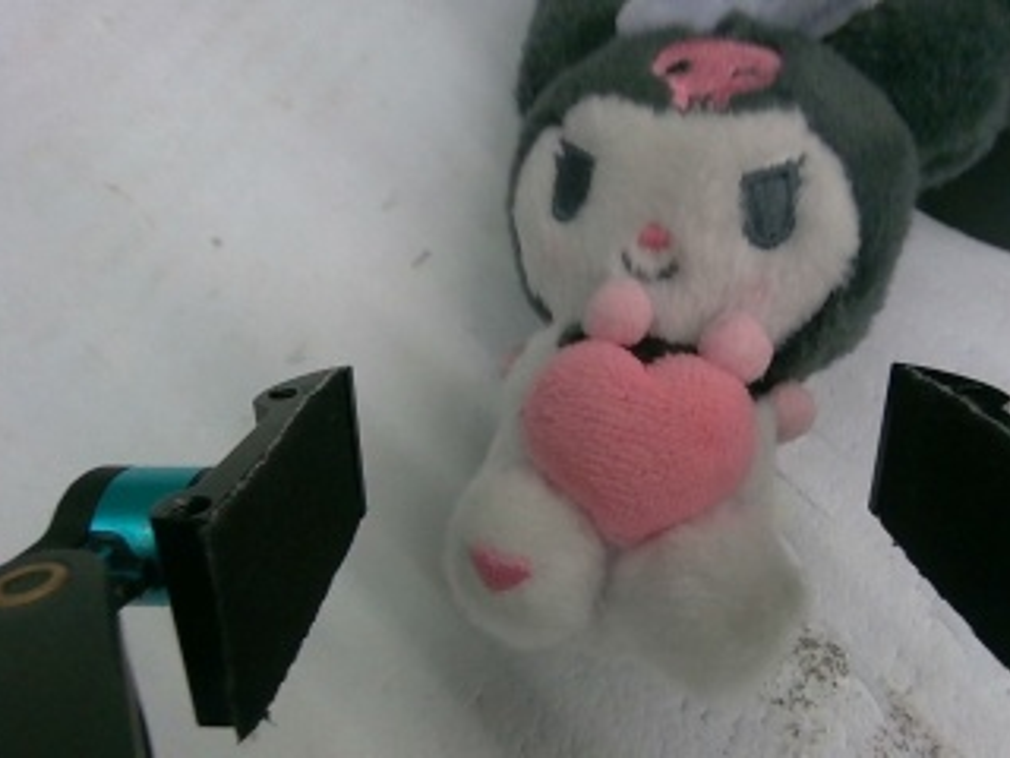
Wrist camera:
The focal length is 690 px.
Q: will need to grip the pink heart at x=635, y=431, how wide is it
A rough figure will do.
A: 3 cm.
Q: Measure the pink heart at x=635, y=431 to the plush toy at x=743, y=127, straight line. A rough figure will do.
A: 4 cm.
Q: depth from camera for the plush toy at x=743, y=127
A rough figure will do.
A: 9 cm.
